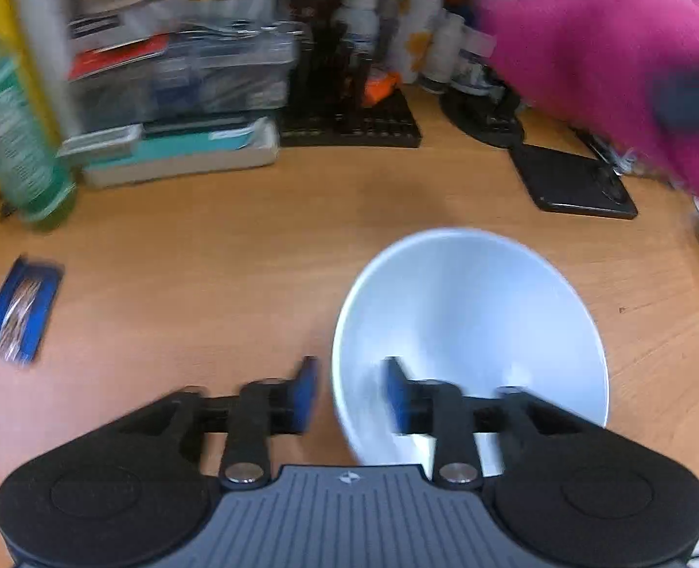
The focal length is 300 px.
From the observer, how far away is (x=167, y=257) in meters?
0.18

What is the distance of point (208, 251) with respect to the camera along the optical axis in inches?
7.53

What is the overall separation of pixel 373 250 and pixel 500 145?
22.8 centimetres

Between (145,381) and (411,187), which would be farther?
(411,187)

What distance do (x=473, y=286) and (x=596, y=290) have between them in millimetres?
184

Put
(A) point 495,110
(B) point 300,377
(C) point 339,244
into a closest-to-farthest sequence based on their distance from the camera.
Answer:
(B) point 300,377, (C) point 339,244, (A) point 495,110

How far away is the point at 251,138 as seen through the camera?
0.681 ft

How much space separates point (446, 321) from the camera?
17.1 cm

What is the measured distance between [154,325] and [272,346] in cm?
8.1

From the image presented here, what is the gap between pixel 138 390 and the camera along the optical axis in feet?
0.47

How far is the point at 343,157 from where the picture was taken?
0.816 feet

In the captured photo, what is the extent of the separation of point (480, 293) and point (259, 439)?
0.15 meters

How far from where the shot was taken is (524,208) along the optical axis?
25.8cm

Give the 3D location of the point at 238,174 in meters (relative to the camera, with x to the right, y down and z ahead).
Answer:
(-0.092, -0.090, 0.225)

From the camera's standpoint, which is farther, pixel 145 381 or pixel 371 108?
pixel 371 108

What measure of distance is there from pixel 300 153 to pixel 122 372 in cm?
22.0

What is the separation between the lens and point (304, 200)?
22.1cm

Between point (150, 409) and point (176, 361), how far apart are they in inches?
4.01

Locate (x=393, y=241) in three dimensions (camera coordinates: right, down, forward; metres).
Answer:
(0.031, -0.031, 0.215)

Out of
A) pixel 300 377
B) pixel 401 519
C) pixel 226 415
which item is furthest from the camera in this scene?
pixel 300 377

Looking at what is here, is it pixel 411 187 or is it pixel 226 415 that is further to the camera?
pixel 411 187

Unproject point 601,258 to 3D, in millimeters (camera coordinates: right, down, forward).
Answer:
(280, -29, 249)

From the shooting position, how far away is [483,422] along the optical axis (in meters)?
0.08
